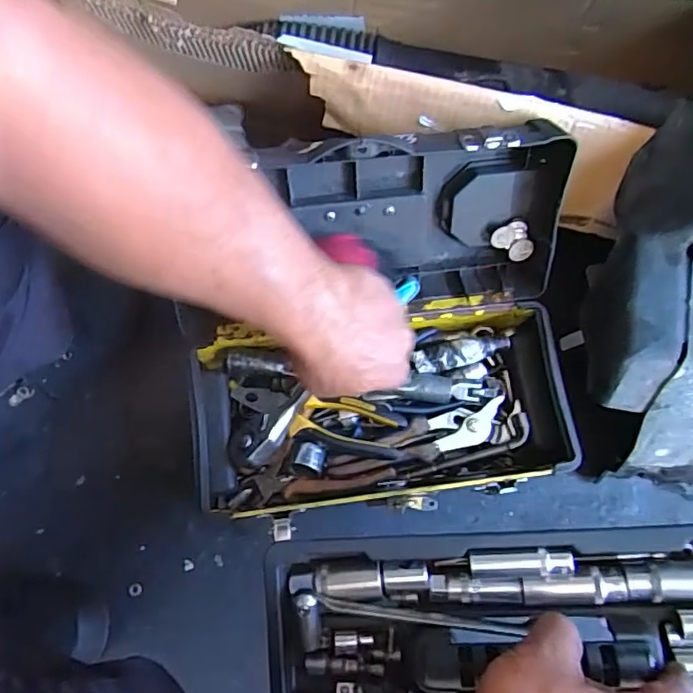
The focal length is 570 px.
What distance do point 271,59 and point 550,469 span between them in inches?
17.82

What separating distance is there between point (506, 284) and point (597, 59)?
35.1 centimetres

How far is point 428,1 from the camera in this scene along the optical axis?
64.6 cm

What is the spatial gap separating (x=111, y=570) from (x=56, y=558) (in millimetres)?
59

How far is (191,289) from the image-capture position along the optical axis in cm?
31.1

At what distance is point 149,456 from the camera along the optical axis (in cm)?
62.9

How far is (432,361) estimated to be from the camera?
1.883 feet

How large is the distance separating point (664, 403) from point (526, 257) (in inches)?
7.41

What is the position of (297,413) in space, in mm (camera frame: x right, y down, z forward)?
(-48, 66, 556)

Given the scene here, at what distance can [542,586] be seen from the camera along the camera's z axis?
365 millimetres

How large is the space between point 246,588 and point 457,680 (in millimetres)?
323

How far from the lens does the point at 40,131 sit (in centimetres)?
21.2

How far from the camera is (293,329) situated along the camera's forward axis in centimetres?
34.8

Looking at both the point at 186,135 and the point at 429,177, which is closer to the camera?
the point at 186,135

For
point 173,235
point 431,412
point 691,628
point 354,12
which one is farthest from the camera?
point 354,12

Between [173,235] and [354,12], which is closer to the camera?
[173,235]

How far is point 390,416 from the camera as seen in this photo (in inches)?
22.02

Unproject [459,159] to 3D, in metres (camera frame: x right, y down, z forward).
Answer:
(0.103, -0.171, 0.517)

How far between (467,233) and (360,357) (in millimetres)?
227

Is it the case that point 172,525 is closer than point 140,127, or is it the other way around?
point 140,127

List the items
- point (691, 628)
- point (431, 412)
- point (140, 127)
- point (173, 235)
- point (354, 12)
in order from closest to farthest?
1. point (140, 127)
2. point (173, 235)
3. point (691, 628)
4. point (431, 412)
5. point (354, 12)

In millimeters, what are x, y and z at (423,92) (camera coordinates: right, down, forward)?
(67, -221, 492)

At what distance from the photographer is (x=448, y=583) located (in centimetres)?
37.7
